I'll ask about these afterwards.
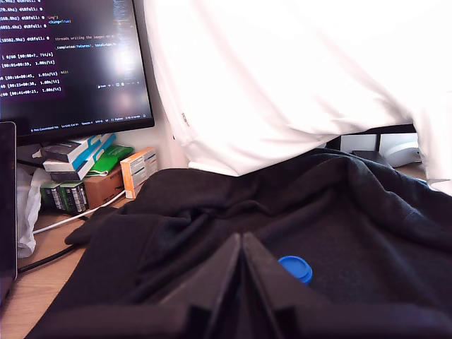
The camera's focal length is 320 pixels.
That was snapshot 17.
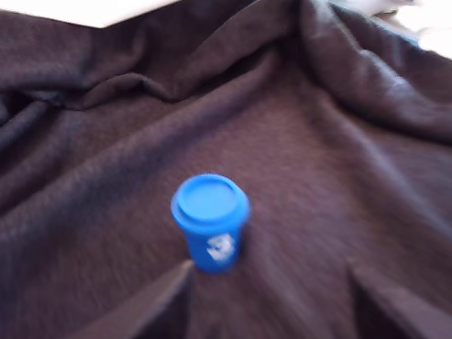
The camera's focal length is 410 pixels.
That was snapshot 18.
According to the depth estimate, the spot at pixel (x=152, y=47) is thirty-five centimetres from the camera.
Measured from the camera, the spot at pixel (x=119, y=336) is nine centimetres away.
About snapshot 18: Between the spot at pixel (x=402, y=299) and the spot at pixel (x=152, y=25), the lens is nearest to the spot at pixel (x=402, y=299).
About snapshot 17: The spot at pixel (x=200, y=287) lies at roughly nine centimetres from the camera.
